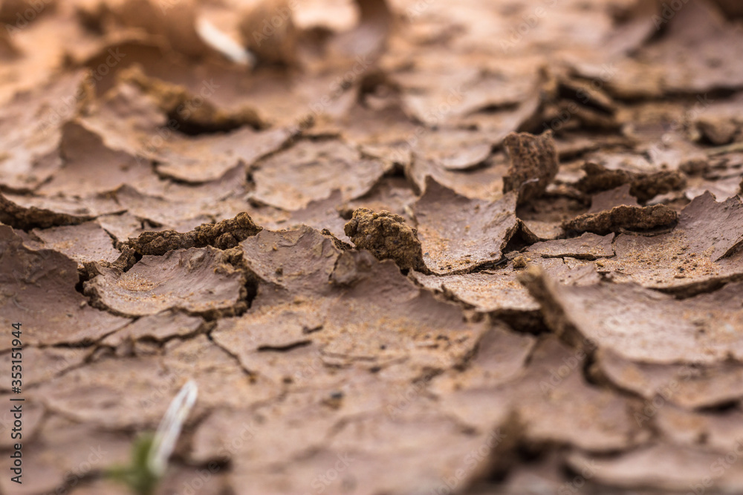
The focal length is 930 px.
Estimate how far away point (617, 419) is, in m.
0.141
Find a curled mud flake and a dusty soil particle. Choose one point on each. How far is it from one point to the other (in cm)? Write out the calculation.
Curled mud flake: pixel (171, 284), depth ≈ 17.5 cm
Dusty soil particle: pixel (385, 237), depth ≈ 17.4 cm
Difference across the image ≈ 4.1 cm
Depth difference = 17.5 − 17.4 = 0.1 cm
Total distance = √(difference across the image² + depth difference²) = √(4.1² + 0.1²) = 4.1 cm
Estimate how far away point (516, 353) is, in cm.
15.3
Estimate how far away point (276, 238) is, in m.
0.179
